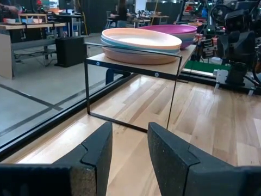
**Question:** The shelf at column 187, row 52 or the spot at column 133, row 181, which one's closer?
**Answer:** the spot at column 133, row 181

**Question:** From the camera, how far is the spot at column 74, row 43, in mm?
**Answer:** ~3567 mm

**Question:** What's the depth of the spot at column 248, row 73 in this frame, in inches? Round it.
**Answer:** ~27 in

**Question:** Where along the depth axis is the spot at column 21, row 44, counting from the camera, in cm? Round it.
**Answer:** ~311 cm

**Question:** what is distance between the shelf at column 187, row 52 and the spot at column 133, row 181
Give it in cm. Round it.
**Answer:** ~40 cm

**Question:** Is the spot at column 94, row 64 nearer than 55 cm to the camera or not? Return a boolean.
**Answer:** true

